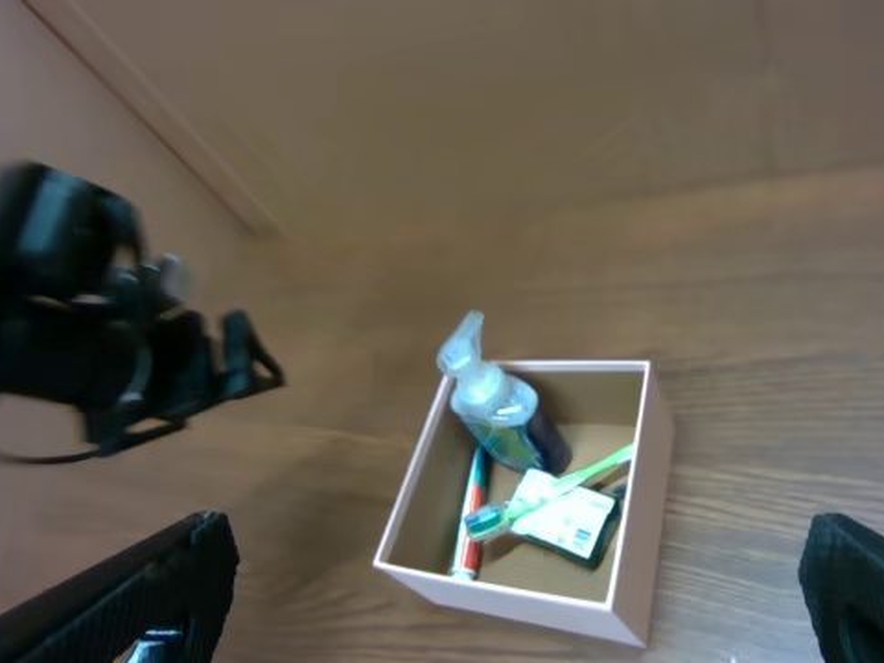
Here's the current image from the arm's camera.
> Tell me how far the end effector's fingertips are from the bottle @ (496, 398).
approx. 39cm
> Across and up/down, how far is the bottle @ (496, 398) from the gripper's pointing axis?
left: 1cm and down: 18cm
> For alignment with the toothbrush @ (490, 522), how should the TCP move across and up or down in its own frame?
left: 2cm and down: 28cm
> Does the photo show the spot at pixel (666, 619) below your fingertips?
yes
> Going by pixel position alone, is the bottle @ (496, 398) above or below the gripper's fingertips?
above
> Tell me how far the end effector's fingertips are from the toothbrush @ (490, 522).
approx. 42cm
